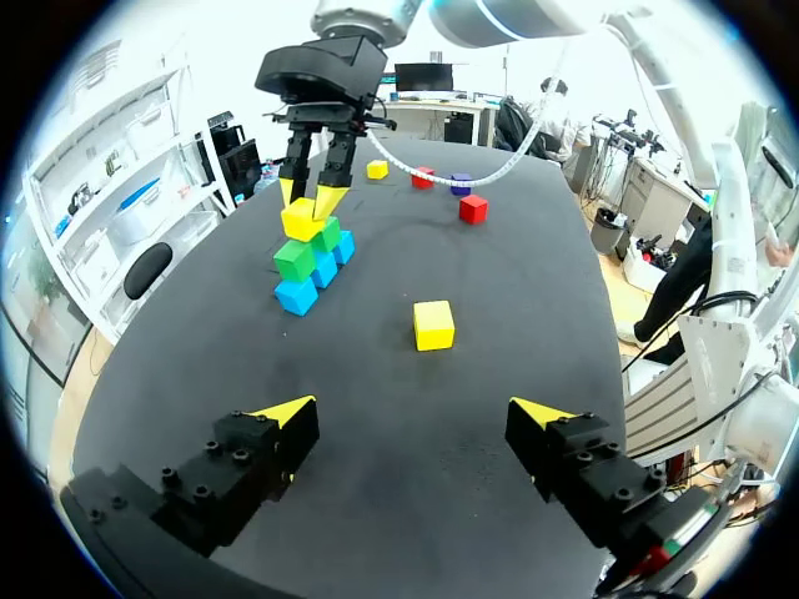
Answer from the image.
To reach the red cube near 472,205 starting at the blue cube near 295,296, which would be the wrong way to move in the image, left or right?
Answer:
left
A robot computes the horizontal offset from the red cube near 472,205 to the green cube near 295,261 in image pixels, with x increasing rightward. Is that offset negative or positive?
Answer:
negative
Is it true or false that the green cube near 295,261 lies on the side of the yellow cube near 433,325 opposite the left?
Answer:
false
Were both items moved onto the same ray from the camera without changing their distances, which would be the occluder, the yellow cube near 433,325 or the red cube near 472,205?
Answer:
the yellow cube
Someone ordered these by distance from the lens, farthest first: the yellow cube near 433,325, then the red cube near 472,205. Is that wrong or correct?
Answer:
wrong
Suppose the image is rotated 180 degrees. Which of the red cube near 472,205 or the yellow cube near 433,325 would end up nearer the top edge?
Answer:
the yellow cube
